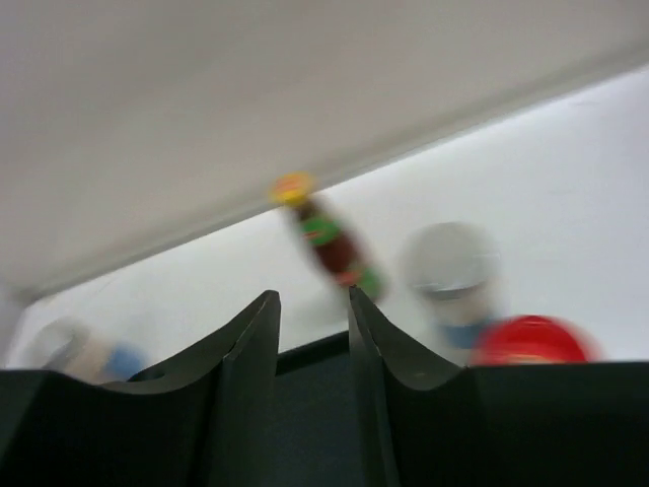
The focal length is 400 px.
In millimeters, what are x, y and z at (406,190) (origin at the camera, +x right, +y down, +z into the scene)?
(106, -75, 529)

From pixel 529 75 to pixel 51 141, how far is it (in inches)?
25.38

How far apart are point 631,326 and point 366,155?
0.389m

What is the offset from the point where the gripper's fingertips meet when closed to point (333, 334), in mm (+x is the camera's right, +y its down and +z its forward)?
(13, 80, 307)

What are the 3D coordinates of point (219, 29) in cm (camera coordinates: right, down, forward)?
(-11.9, -24.2, 44.0)

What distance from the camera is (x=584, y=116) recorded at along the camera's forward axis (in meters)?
0.476

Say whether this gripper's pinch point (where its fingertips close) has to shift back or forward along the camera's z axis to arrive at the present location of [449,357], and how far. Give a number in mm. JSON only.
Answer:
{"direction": "forward", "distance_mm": 238}

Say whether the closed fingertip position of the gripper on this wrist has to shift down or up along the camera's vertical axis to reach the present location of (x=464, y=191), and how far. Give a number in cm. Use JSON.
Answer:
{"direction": "up", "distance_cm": 8.8}

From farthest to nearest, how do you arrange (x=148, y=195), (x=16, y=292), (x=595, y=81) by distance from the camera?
(x=16, y=292), (x=148, y=195), (x=595, y=81)

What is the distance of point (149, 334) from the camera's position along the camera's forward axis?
0.583m

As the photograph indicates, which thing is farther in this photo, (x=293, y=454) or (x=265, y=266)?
(x=265, y=266)

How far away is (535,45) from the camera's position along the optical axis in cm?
48.2

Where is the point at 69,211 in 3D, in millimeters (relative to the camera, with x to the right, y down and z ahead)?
(-420, -58, 646)

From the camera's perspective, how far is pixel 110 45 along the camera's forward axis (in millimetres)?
442

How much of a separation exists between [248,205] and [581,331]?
0.489m

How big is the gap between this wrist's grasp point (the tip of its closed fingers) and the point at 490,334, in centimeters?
15.4

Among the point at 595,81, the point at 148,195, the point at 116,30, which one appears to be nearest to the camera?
the point at 116,30

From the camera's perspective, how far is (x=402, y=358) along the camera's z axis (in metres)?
0.082

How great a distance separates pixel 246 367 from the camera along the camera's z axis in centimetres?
8.4

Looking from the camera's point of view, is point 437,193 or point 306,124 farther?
point 306,124

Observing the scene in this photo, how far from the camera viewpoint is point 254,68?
47.9 cm

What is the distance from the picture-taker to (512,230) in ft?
1.420

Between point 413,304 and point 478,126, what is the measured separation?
27.3 cm

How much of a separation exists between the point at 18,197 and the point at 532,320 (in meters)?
0.719

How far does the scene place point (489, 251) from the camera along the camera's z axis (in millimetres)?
432

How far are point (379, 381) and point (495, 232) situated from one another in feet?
1.363

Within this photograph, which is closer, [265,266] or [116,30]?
[116,30]
